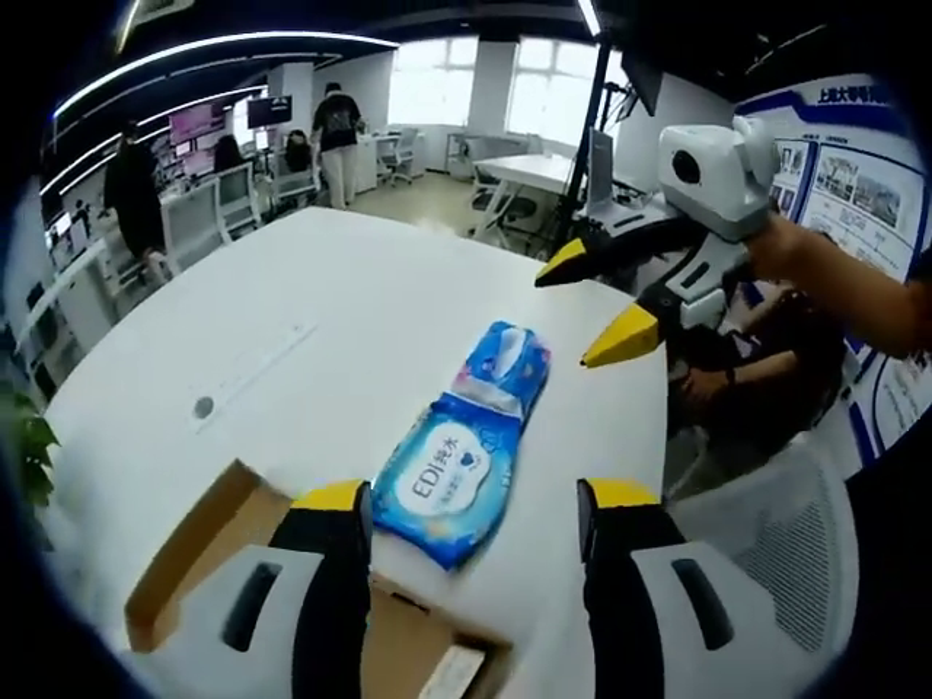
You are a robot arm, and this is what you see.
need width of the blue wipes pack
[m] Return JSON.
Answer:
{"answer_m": 0.113}
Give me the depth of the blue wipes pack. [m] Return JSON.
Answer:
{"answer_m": 0.274}
